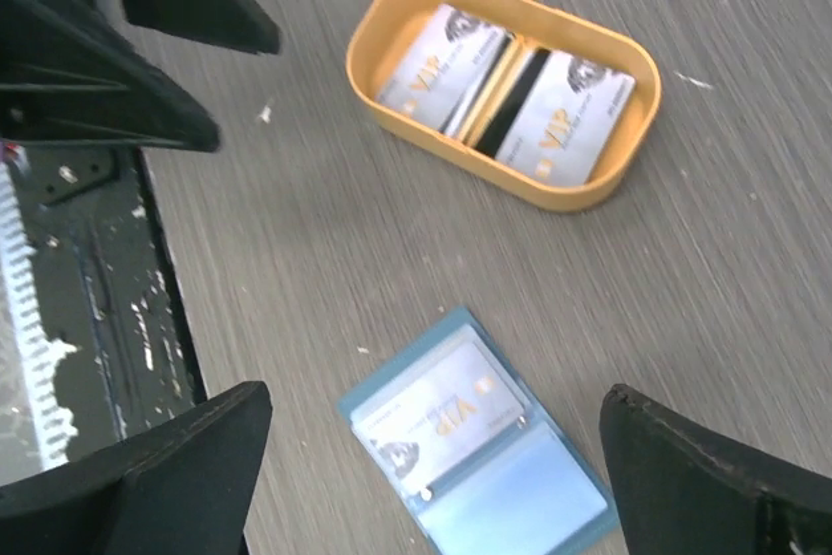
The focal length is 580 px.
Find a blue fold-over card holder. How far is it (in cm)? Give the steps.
Pixel: (504, 497)
Endpoints: (431, 541), (570, 445)
Span in pixels = √((570 - 431)² + (541 - 445)²) = 169 px
Actual span ≈ 10.0 cm
Depth = focal length × actual span / span in pixels = 580 × 10.0 / 169 = 34.3 cm
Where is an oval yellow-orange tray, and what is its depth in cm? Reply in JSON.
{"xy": [555, 29], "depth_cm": 35.0}
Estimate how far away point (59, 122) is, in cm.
21.9
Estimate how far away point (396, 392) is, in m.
0.35
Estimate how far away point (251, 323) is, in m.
0.39
